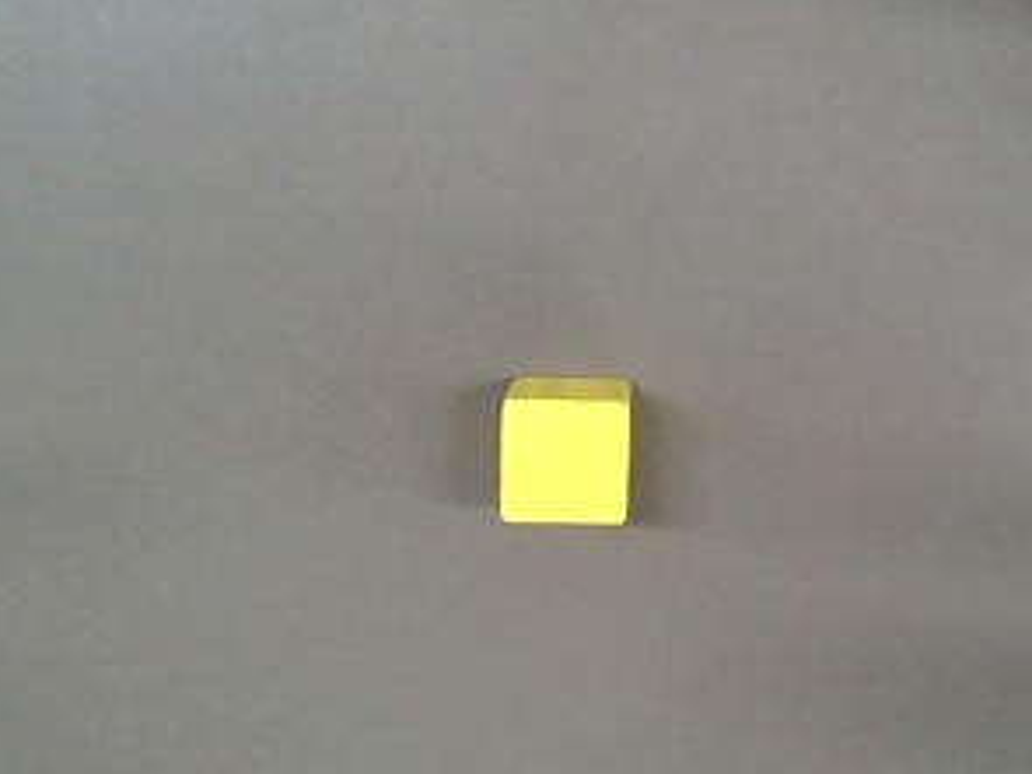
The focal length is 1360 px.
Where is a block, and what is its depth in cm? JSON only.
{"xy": [561, 457], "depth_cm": 52.5}
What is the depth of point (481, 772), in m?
0.597
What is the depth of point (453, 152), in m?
0.557
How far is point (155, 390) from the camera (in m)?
0.571
